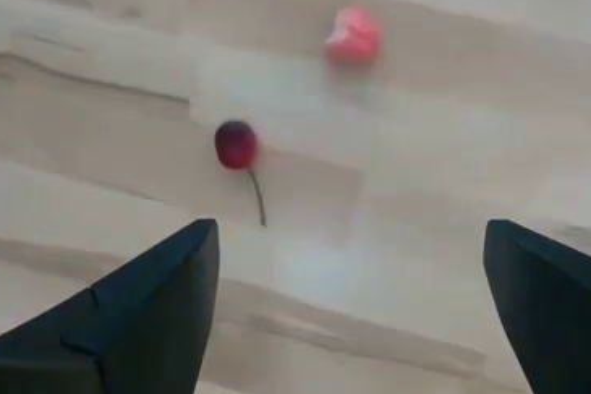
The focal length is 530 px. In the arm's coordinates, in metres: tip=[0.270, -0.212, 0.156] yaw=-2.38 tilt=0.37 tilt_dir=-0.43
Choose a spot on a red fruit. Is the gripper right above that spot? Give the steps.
Red fruit: pixel (233, 135)
Spot straight below the gripper: (384, 185)
Gap right in the image ≈ -0.073 m
Gap up in the image ≈ 0.024 m
Image right, in the arm's axes = (cos(yaw), sin(yaw)) = (cos(-2.38), sin(-2.38)) = (-0.724, -0.690)
Image up, in the arm's axes = (-sin(yaw), cos(yaw)) = (0.690, -0.724)
Move = gap right × image right + gap up × image up = -0.073 × (-0.724, -0.690) + 0.024 × (0.690, -0.724) = (0.069, 0.033) m
Target = tip + move = (0.270, -0.212) + (0.069, 0.033) = (0.339, -0.179) m
Length of the move = √(0.069² + 0.033²) = 0.076 m
Lined up (within 0.02 m)? 0.076 ≥ 0.02, so no
